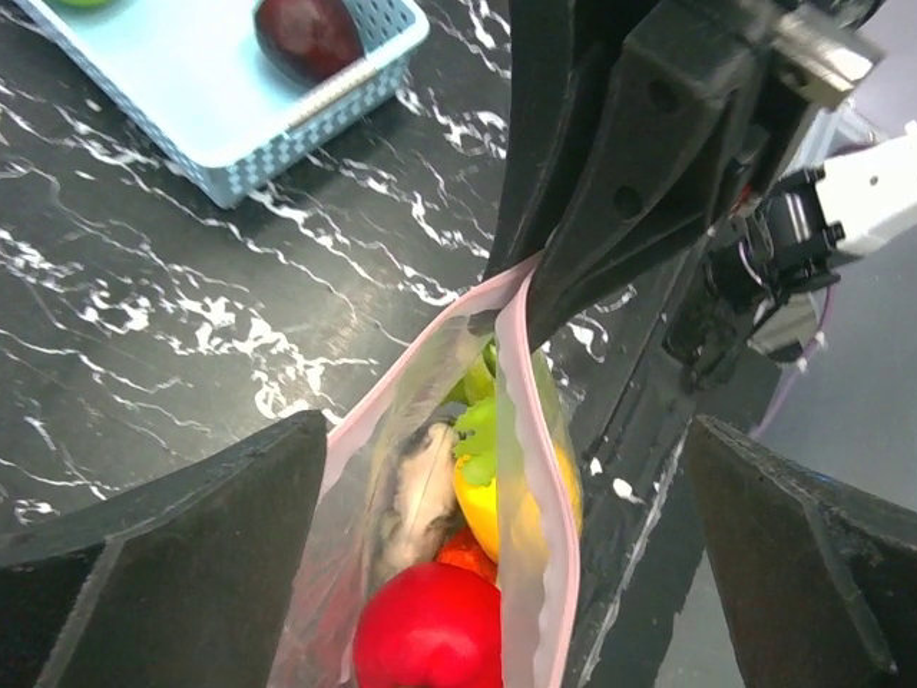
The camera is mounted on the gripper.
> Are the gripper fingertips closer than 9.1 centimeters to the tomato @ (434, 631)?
nope
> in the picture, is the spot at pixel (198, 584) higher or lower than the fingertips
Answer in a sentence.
In the picture, the spot at pixel (198, 584) appears lower than the fingertips.
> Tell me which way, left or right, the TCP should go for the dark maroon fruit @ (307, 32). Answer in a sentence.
Horizontally, the dark maroon fruit @ (307, 32) is offset from the gripper to the left.
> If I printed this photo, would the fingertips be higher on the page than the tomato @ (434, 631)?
Yep.
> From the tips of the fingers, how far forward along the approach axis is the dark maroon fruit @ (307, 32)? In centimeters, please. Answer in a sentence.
Depth-wise, along the approach, the dark maroon fruit @ (307, 32) lies in front of the fingers by 39.8 centimeters.
